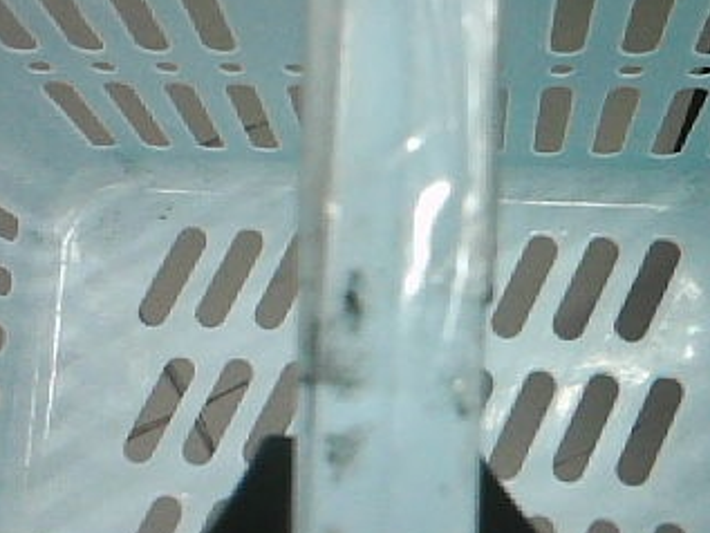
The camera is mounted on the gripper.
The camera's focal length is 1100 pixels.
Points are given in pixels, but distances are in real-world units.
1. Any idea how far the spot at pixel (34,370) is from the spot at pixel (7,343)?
Somewhere around 0.5 in.
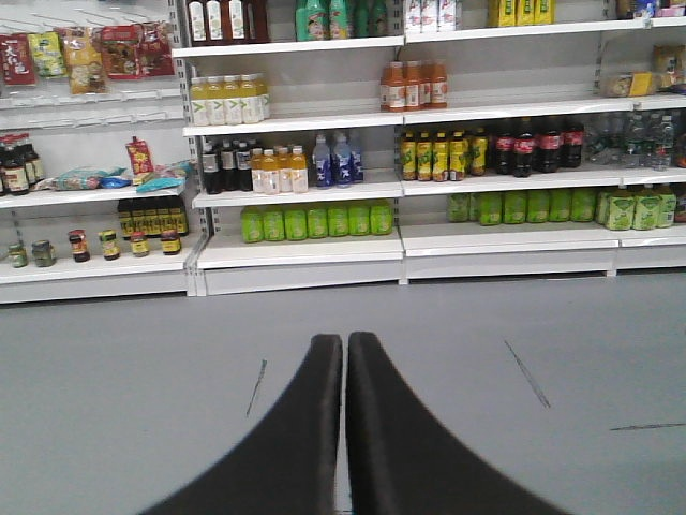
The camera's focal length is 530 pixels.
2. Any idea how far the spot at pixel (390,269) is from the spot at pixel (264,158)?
Somewhere around 27.9 in.
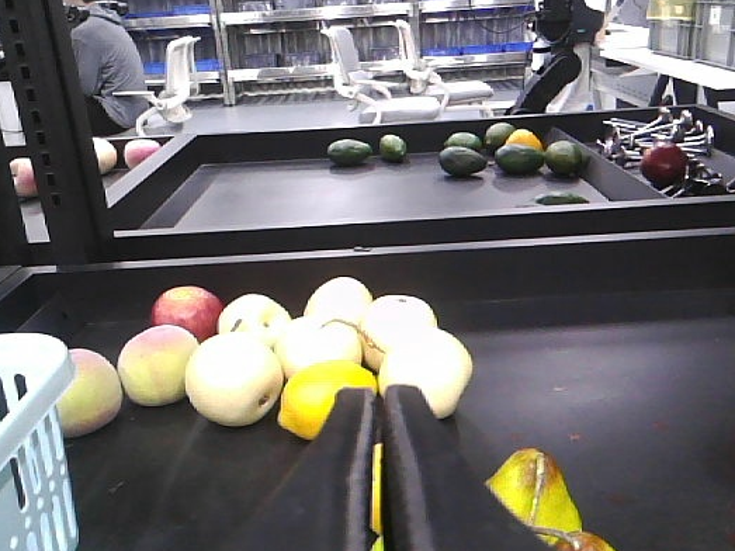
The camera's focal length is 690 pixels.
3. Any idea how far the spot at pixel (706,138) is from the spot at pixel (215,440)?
Somewhere around 48.0 in.
